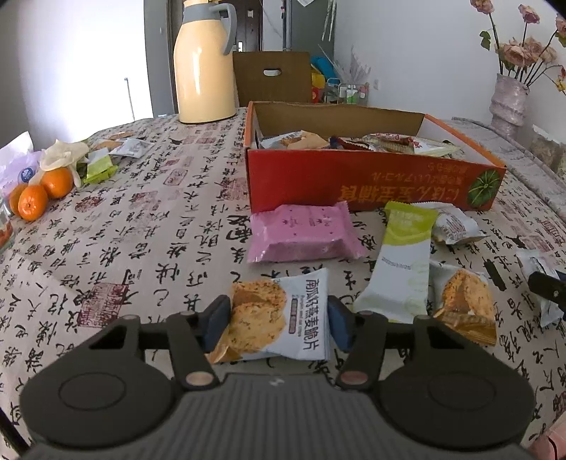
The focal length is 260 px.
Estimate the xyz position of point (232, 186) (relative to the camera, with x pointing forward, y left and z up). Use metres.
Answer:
(0.307, 0.055, 0.059)

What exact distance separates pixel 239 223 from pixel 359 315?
17.3 centimetres

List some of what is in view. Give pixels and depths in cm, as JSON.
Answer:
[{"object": "pink packet", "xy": [301, 234], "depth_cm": 20.6}, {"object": "small white packet", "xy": [453, 226], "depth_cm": 21.3}, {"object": "cracker packet", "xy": [262, 318], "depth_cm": 13.4}, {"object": "yellow thermos jug", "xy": [205, 64], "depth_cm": 46.2}, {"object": "open red box", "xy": [354, 180], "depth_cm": 24.0}]

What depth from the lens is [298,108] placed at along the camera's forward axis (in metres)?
0.397

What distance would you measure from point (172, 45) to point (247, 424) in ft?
12.802

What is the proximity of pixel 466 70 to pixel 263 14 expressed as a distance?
13.457 feet

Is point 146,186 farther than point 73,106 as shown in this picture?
No

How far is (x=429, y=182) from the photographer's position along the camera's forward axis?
24.5cm

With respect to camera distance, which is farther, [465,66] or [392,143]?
[465,66]

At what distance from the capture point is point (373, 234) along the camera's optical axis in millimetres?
240

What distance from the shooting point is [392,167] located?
0.231 m

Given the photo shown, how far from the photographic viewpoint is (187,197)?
287mm

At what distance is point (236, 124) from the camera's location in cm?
51.0

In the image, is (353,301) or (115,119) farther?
(115,119)

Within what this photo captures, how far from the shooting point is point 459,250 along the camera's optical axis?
0.221 meters

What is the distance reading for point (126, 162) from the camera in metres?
0.382

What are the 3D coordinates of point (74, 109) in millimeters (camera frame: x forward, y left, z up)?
(2047, 2291, 1432)

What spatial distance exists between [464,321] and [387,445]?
0.149 m
